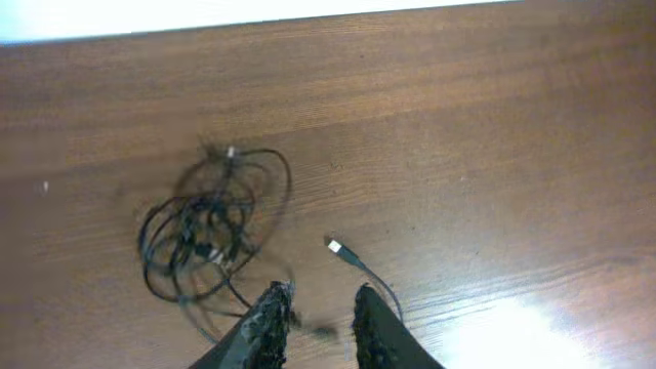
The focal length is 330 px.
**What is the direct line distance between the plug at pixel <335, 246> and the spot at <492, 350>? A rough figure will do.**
0.24 meters

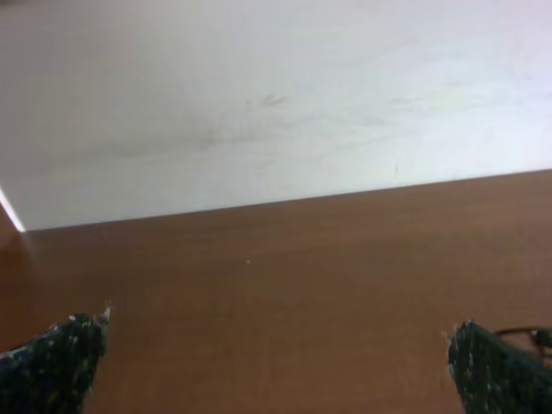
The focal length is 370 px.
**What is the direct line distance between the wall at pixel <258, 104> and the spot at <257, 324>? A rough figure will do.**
0.34 meters

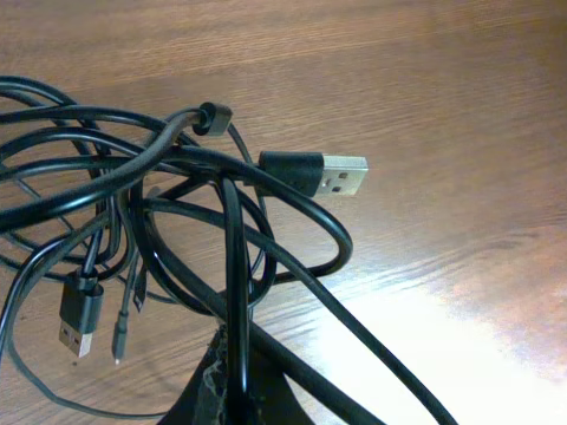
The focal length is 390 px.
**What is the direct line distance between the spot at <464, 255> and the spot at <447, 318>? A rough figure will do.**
0.08 meters

